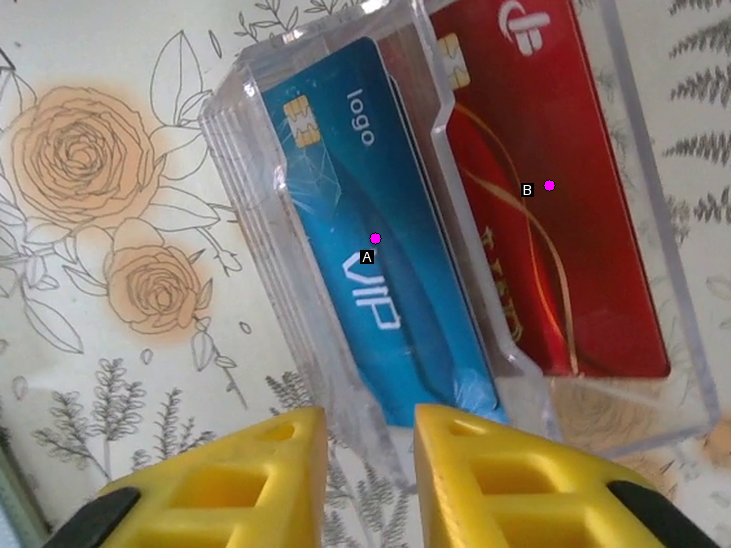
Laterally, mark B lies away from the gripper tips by 37 millimeters to the right.
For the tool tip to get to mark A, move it 1 millimeter to the right, 24 millimeters up and 32 millimeters forward.
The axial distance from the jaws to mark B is 30 millimeters.
